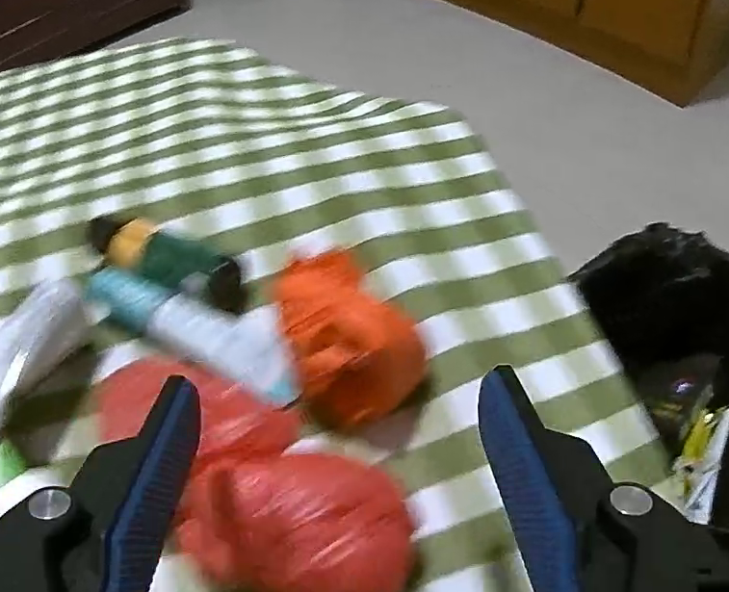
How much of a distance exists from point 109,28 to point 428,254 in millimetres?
1667

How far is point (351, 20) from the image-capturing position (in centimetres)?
151.6

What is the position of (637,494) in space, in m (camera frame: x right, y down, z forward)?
(0.040, 0.030, 0.077)

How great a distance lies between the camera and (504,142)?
1147mm

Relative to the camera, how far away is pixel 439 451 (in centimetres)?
16.4

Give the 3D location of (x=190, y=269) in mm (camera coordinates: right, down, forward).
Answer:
(-59, -9, 194)

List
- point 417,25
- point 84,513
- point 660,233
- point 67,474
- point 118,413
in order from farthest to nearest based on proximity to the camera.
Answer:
point 417,25 > point 660,233 > point 67,474 > point 118,413 > point 84,513

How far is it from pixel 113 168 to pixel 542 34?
1.43 m

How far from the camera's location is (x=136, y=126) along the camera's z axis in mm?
303

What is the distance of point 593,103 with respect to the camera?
1.23 m

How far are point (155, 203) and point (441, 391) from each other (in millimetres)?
143

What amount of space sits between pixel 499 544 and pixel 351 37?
1.51 meters

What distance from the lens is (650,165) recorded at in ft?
3.59

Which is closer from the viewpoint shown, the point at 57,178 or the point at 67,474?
the point at 67,474

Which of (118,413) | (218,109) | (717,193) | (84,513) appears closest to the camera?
(84,513)

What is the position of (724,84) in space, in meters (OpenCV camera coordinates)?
(0.973, -0.538, 1.295)

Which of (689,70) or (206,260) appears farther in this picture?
(689,70)

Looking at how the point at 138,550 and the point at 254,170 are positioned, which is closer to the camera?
the point at 138,550

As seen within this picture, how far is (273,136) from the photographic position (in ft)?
0.91

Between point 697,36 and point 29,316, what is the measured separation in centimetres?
135.9

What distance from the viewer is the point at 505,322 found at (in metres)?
0.19

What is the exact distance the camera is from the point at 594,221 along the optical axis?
39.40 inches
